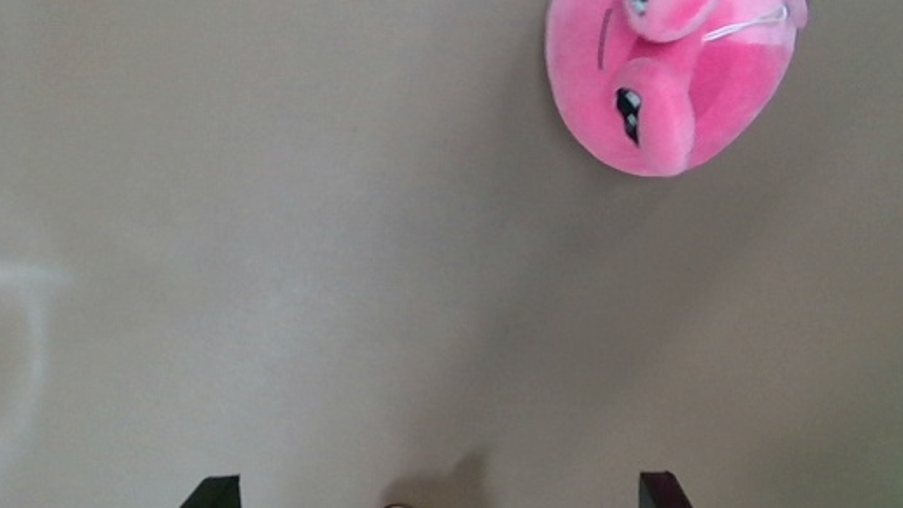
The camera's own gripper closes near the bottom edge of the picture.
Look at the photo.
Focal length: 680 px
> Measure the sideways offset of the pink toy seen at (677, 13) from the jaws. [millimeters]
104mm to the right.
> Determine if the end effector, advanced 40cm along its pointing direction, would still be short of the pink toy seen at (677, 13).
Nope.
